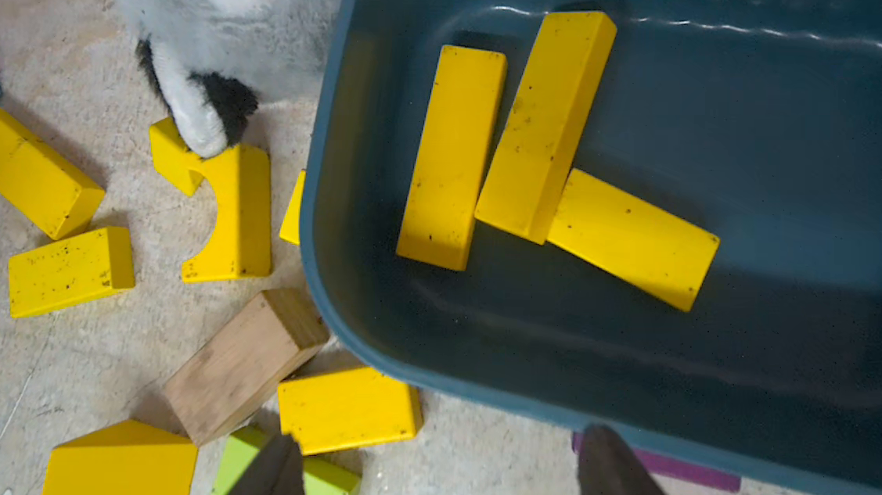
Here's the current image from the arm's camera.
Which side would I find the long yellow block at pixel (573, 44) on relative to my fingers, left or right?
Right
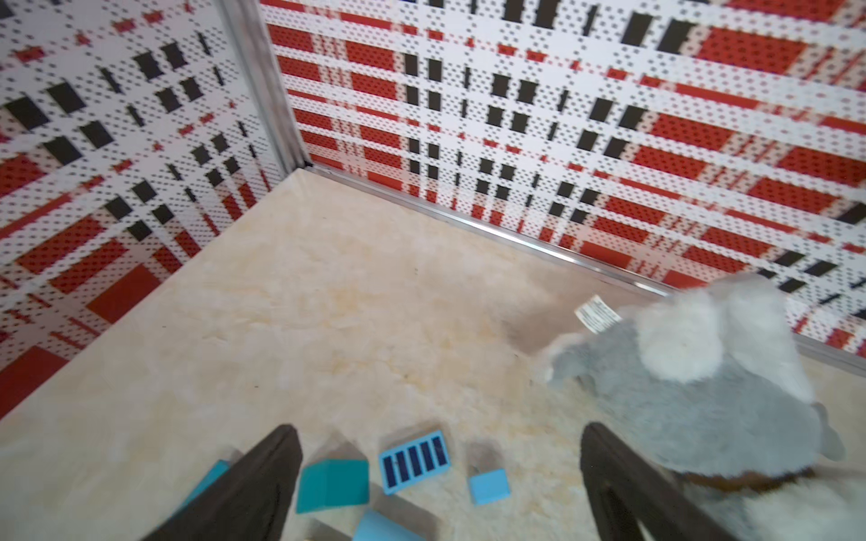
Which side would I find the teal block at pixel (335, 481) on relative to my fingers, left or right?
Left
